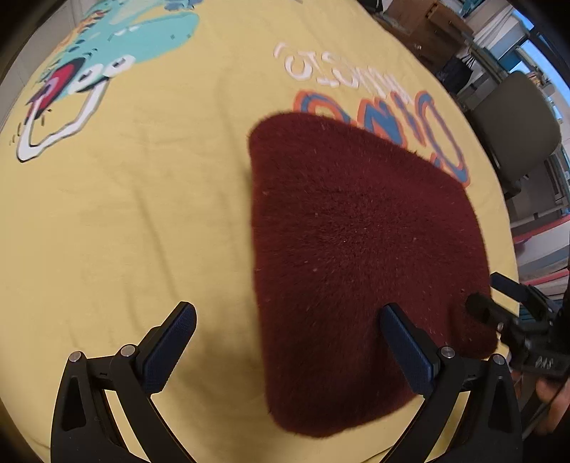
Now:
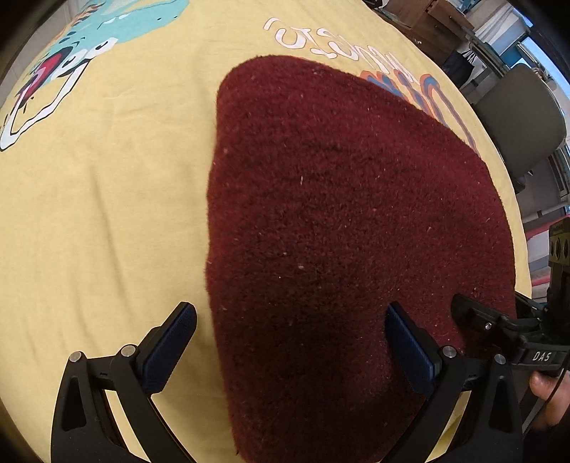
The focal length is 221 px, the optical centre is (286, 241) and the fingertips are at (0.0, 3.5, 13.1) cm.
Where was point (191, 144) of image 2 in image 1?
[225, 176]
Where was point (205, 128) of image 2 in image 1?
[234, 162]
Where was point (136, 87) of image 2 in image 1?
[167, 117]
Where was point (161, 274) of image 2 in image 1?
[208, 279]
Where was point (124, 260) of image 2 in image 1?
[175, 269]
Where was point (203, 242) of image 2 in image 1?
[242, 254]
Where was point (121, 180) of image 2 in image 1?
[167, 205]
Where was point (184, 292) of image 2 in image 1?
[225, 291]
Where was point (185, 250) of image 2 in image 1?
[226, 260]
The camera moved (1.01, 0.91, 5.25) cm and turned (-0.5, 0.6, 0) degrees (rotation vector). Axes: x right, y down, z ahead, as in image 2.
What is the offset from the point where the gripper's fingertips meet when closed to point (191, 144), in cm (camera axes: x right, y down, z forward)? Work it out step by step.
In image 1: (225, 176)
Lens distortion: too large to triangulate
Depth by eye: about 13.7 cm
Right of the camera: about -6.8 cm
Down from the camera: about -7.0 cm
From the fingertips = (right, down, depth) - fingertips = (-6.8, -7.0, 13.7) - (0.0, 3.5, 13.1) = (-6.8, -10.5, 0.6) cm
Is that point where the fingertips would close? no
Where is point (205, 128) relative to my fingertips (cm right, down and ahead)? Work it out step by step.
In image 1: (234, 162)
Lens distortion: too large to triangulate
Depth by eye: about 14.2 cm
Right of the camera: about -6.1 cm
Down from the camera: about -8.5 cm
From the fingertips = (right, down, depth) - fingertips = (-6.1, -8.5, 14.2) - (0.0, 3.5, 13.1) = (-6.1, -12.0, 1.1) cm
Is that point where the fingertips would close? no
